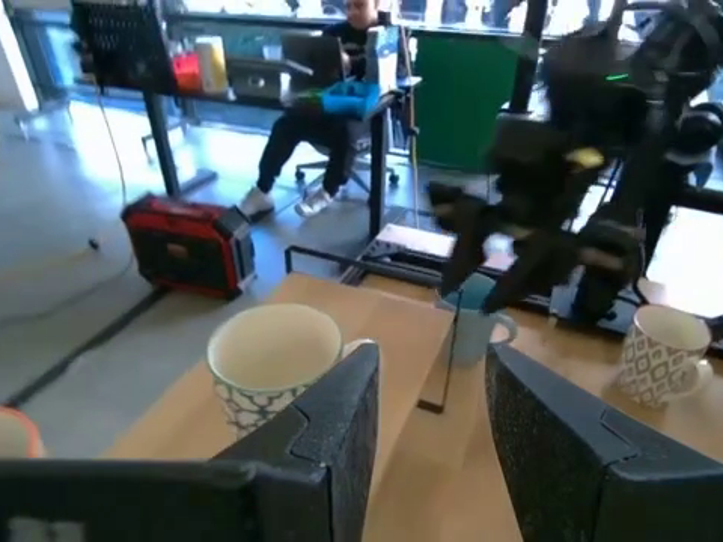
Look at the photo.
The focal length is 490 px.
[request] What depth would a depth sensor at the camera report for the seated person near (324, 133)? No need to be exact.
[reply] I'd estimate 2.8 m.
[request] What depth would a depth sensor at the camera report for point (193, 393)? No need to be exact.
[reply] I'd estimate 0.4 m.
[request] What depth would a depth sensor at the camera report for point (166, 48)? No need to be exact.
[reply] I'd estimate 2.3 m.
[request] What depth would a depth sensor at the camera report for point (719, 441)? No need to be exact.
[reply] I'd estimate 0.5 m.
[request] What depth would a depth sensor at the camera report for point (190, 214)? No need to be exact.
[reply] I'd estimate 2.1 m.
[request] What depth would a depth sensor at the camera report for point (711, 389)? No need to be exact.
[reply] I'd estimate 0.6 m.
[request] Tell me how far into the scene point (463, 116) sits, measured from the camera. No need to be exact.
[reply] Close to 3.3 m.
